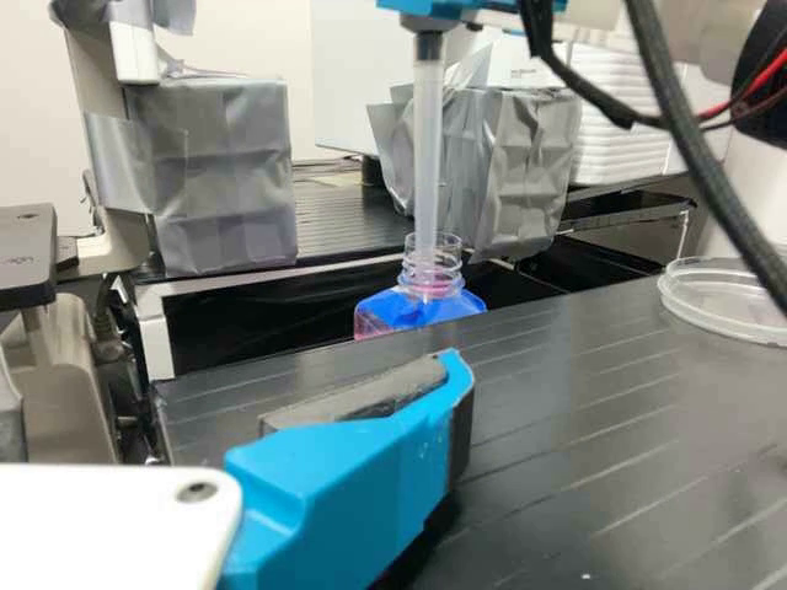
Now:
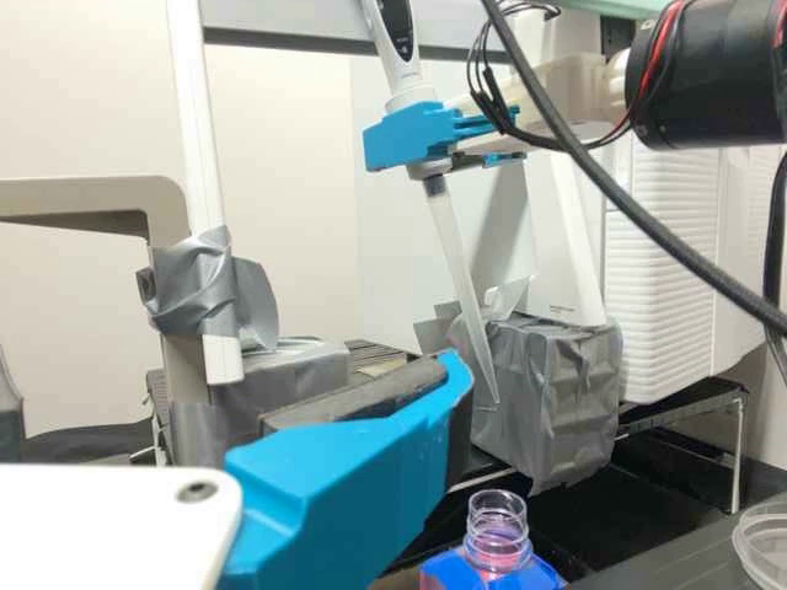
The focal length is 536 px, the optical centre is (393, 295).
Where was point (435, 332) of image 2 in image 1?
[390, 117]
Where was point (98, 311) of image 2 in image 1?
[25, 113]
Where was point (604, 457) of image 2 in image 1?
[547, 239]
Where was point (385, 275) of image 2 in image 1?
[340, 67]
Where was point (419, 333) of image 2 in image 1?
[373, 116]
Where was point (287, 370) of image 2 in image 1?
[212, 93]
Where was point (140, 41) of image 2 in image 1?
out of view
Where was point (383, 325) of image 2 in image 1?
[336, 125]
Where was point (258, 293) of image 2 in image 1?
out of view
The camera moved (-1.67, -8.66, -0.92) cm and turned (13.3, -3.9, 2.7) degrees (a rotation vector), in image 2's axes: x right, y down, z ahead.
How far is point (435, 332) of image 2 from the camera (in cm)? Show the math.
Same point in image 1: (390, 117)
Lens distortion: small
Corrected for the turn = (390, 117) rotated by (-13.3, 3.9, -2.7) degrees = (421, 247)
Disparity in y = 247 - 332 = -85 px
Pixels from centre = 247 - 295 = -48 px
Depth = (focal length · move down - pixels from centre · move ahead) / disparity = (536 · (-8.66) - (-48) · (-0.92)) / (-85) = (-4641.76 - 44.16) / (-85) = -4685.92 / (-85) = 55.1 cm
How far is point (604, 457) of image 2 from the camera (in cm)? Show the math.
Same point in image 1: (547, 239)
Lens distortion: small
Corrected for the turn = (547, 239) rotated by (-13.3, 3.9, -2.7) degrees = (588, 356)
Disparity in y = 356 - 457 = -101 px
Pixels from centre = 356 - 295 = 61 px
Depth = (focal length · move down - pixels from centre · move ahead) / disparity = (536 · (-8.66) - 61 · (-0.92)) / (-101) = (-4641.76 - (-56.12)) / (-101) = -4585.64 / (-101) = 45.4 cm
